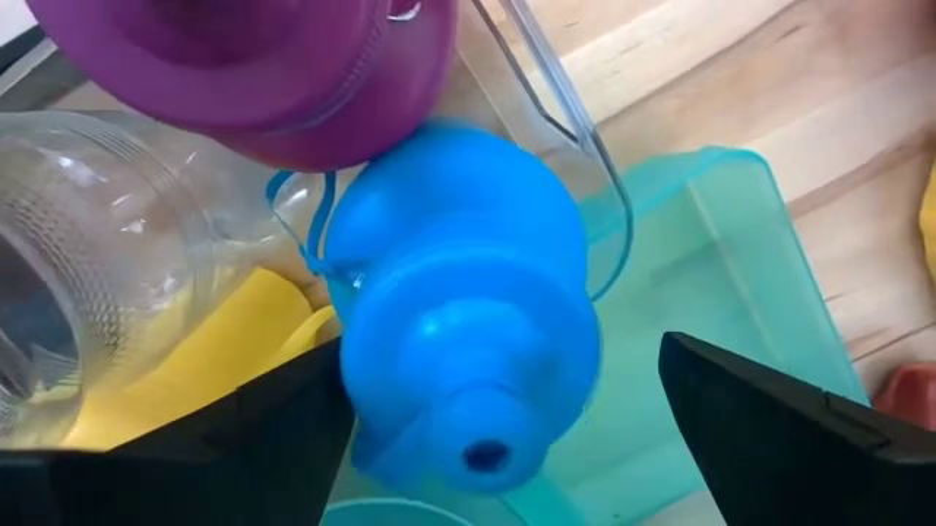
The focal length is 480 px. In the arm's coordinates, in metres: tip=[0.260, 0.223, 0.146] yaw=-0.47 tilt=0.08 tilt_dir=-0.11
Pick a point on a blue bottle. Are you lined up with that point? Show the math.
Blue bottle: at (473, 342)
Spot straight below the gripper: (470, 209)
Offset right in the image ~ -0.012 m
Offset up in the image ~ 0.016 m (measured in the arm's xy plane; from this camera angle, the point appears below the landing spot)
Image right, in the arm's axes = (cos(yaw), sin(yaw)) = (cos(-0.47), sin(-0.47)) = (0.892, -0.453)
Image up, in the arm's axes = (-sin(yaw), cos(yaw)) = (0.453, 0.892)
Move = offset right * image right + offset up * image up = -0.012 * (0.892, -0.453) + 0.016 * (0.453, 0.892) = (-0.003, 0.020) m
New position = tip + move = (0.260, 0.223) + (-0.003, 0.020) = (0.257, 0.243) m
Length of the move = sqrt((-0.003)**2 + 0.020**2) = 0.02022 m
Lined up (within 0.02 m)? 0.02022 >= 0.02, so no
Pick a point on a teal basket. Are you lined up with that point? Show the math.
Teal basket: at (717, 284)
Spot straight below the gripper: (470, 209)
Offset right in the image ~ 0.151 m
Offset up in the image ~ -0.049 m
Image right, in the arm's axes = (cos(yaw), sin(yaw)) = (cos(-0.47), sin(-0.47)) = (0.892, -0.453)
Image up, in the arm's axes = (-sin(yaw), cos(yaw)) = (0.453, 0.892)
Move = offset right * image right + offset up * image up = 0.151 * (0.892, -0.453) + (-0.049) * (0.453, 0.892) = (0.112, -0.112) m
New position = tip + move = (0.260, 0.223) + (0.112, -0.112) = (0.372, 0.111) m
Length of the move = sqrt(0.112**2 + (-0.112)**2) = 0.158 m
Lined up (within 0.02 m)? 0.158 >= 0.02, so no
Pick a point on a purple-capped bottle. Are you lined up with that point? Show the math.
Purple-capped bottle: at (303, 79)
Spot straight below the gripper: (470, 209)
Offset right in the image ~ -0.037 m
Offset up in the image ~ 0.057 m
Image right, in the arm's axes = (cos(yaw), sin(yaw)) = (cos(-0.47), sin(-0.47)) = (0.892, -0.453)
Image up, in the arm's axes = (-sin(yaw), cos(yaw)) = (0.453, 0.892)
Move = offset right * image right + offset up * image up = -0.037 * (0.892, -0.453) + 0.057 * (0.453, 0.892) = (-0.007, 0.068) m
New position = tip + move = (0.260, 0.223) + (-0.007, 0.068) = (0.253, 0.291) m
Length of the move = sqrt((-0.007)**2 + 0.068**2) = 0.068 m
Lined up (within 0.02 m)? 0.068 >= 0.02, so no
